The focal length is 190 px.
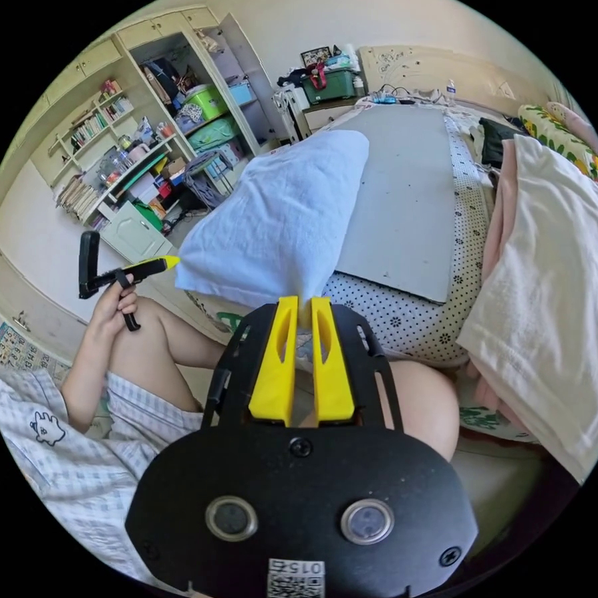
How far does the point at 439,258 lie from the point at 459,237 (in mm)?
63

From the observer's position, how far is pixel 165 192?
1.866 m

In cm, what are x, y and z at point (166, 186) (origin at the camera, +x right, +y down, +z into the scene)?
(-167.6, -142.1, 184.6)

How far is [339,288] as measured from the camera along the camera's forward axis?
239 millimetres

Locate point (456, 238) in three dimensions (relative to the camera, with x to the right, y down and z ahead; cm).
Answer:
(22.8, -9.1, 21.2)

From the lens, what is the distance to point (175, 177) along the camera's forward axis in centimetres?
169.5

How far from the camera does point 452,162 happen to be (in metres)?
0.292

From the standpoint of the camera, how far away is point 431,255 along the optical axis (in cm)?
21.1

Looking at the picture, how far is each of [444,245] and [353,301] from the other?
15.7 cm

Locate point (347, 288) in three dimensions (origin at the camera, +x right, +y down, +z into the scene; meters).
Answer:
(0.061, -0.014, 0.235)

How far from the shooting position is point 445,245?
0.212m

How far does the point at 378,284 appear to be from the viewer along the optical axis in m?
0.222

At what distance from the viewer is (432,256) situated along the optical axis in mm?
210

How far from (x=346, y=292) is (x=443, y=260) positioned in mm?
140

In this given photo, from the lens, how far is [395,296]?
208 millimetres
